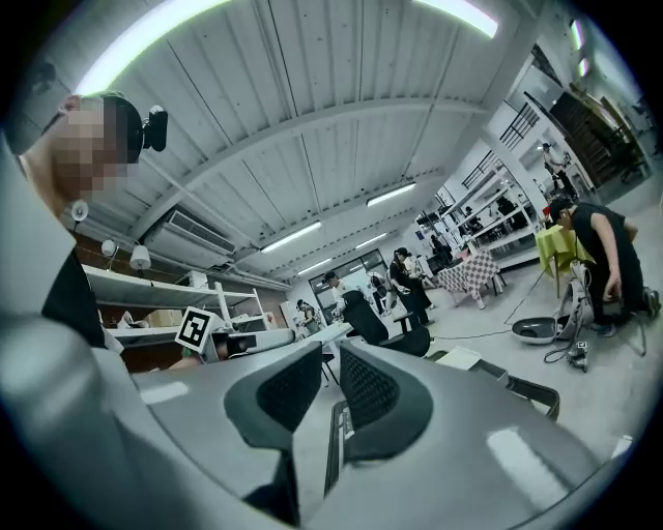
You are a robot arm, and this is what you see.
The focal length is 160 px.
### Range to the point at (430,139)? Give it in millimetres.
Around 2153 mm.

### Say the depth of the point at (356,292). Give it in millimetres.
1759 mm, roughly.

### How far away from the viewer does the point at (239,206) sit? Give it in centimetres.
Looks like 204.5 cm.

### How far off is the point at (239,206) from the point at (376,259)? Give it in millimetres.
3997 mm or so.

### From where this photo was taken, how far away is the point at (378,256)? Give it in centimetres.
Its depth is about 484.1 cm.

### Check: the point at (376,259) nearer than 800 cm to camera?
Yes.

